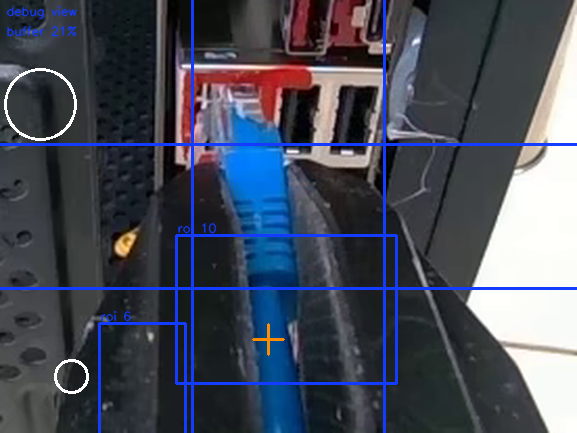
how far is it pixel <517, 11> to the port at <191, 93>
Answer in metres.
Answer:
Approximately 0.051 m.
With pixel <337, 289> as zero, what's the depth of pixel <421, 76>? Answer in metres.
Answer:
Approximately 0.062 m.
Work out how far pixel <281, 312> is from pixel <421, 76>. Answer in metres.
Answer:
It comes to 0.063 m.
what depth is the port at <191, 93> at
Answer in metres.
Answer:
0.130 m, roughly.
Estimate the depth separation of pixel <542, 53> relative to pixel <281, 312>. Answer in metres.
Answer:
The gap is 0.050 m.
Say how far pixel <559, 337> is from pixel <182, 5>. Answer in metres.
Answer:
I'd say 0.184 m.
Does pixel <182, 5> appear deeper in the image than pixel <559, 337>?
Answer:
no
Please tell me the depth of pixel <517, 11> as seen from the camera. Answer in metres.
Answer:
It's 0.128 m away.
